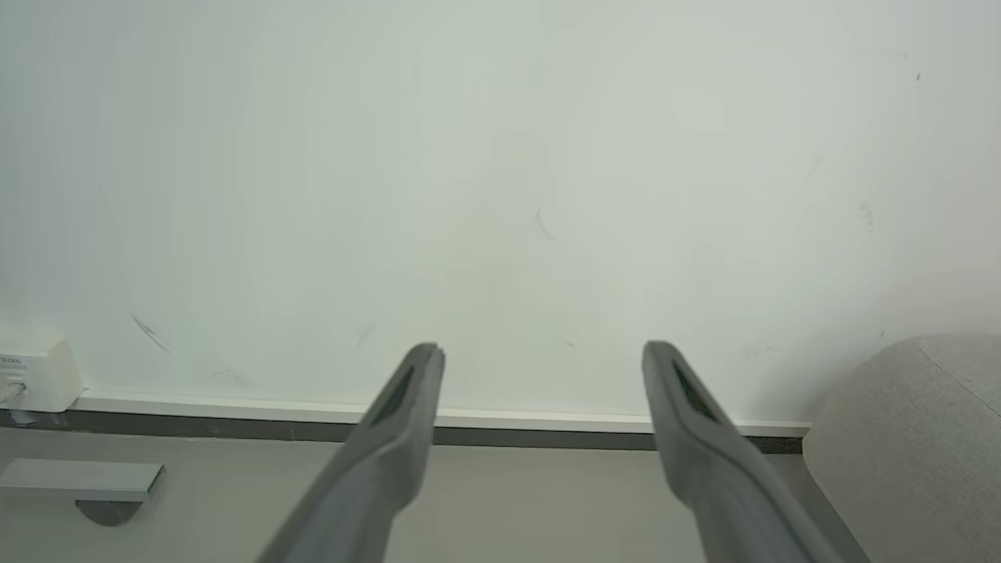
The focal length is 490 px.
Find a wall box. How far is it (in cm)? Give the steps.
Position in the image: (24, 369)
Edges: (8, 326), (53, 412)
Size in pixels = √((53 − 8)² + (412 − 326)²) = 97 px
Physical size ≈ 11.9 cm
Depth = focal length × physical size ÷ size in pixels = 490 × 11.9 ÷ 97 = 60.1 cm
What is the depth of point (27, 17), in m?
0.431
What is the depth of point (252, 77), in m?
0.483
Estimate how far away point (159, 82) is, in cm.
47.5
